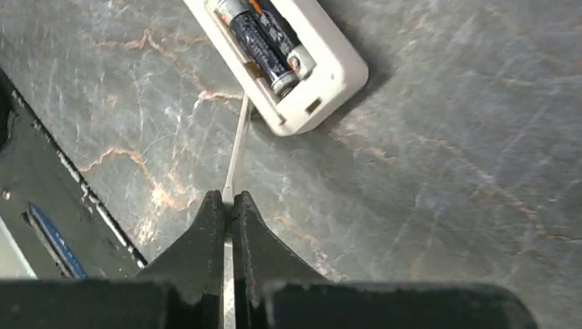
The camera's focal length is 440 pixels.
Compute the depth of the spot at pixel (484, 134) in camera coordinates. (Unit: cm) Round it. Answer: around 14 centimeters
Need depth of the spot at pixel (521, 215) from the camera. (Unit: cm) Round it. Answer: around 14 centimeters
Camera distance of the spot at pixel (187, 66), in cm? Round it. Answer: around 20 centimeters
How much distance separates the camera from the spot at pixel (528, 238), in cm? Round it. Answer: around 14 centimeters
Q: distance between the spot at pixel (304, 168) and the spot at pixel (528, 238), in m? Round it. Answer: around 0.08 meters
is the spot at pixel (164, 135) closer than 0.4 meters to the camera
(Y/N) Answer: Y
